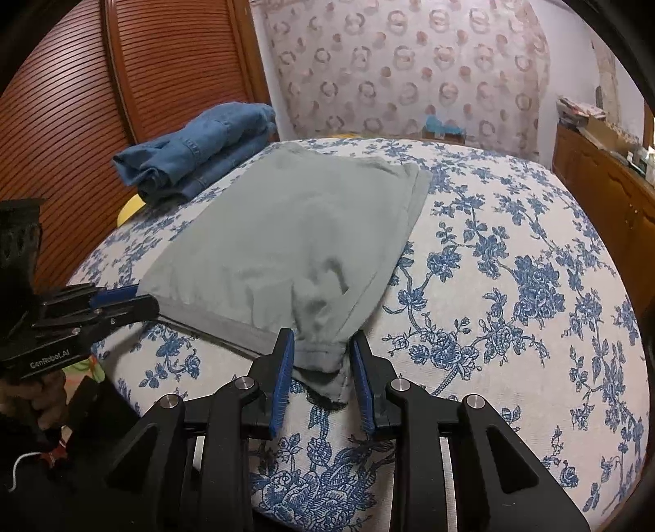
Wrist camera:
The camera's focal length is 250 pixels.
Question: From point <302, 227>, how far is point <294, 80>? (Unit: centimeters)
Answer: 226.6cm

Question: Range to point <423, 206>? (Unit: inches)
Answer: 8.5in

